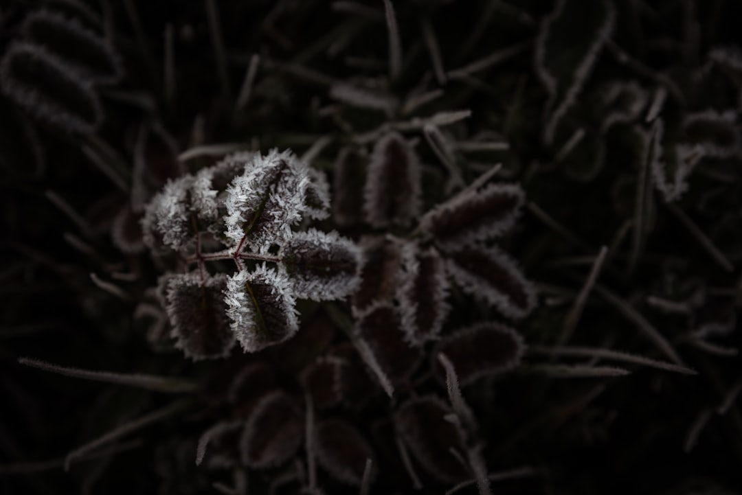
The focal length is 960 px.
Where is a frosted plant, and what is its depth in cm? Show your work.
Location: (253, 248)
Endpoints: (179, 347), (306, 165)
Apparent size = sqrt((306 - 179)^2 + (347 - 165)^2) = 222 px
Actual size ≈ 4.2 cm
Depth = focal length * actual size / apparent size = 960 * 4.2 / 222 = 18.2 cm
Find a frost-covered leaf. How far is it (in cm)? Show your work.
Location: (475, 215)
Endpoints: (426, 232), (524, 198)
Apparent size = sqrt((524 - 426)^2 + (232 - 198)^2) = 104 px
Actual size ≈ 2.1 cm
Depth = focal length * actual size / apparent size = 960 * 2.1 / 104 = 19.4 cm
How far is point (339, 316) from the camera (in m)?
0.21
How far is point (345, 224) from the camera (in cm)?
20.8
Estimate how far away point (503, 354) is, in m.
0.20
